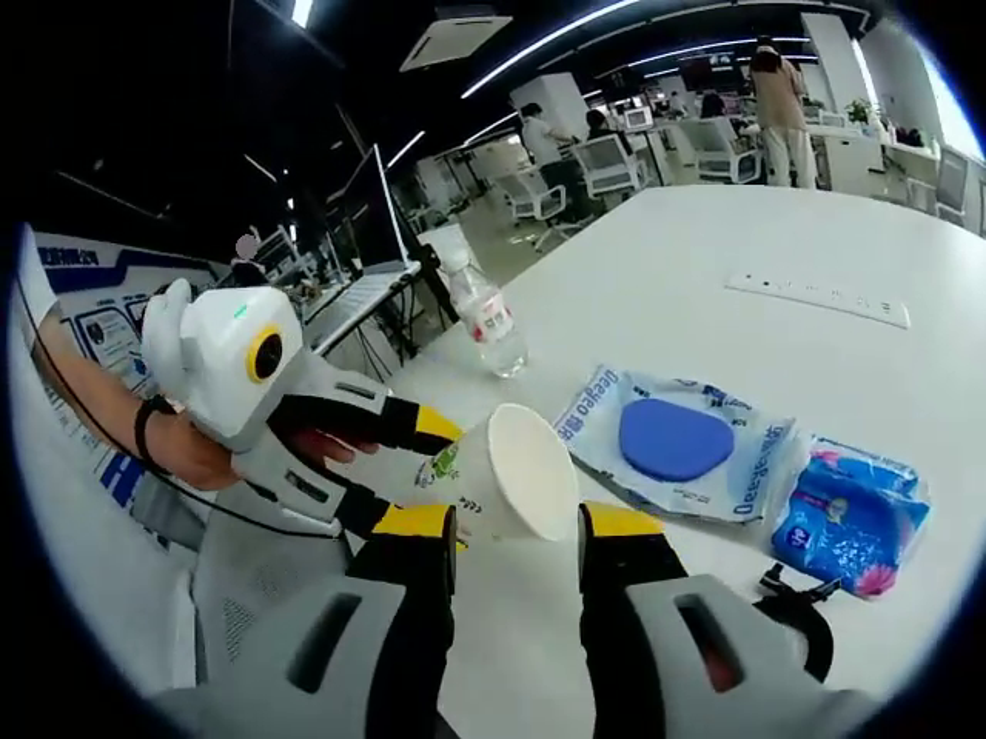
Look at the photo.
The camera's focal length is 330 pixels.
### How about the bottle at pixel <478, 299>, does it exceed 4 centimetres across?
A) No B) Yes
B) Yes

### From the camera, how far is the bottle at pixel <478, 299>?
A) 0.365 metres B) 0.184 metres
A) 0.365 metres

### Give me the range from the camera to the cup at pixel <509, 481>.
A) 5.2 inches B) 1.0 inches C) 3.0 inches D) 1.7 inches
A) 5.2 inches

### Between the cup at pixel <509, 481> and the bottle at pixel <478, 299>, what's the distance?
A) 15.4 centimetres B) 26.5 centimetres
B) 26.5 centimetres

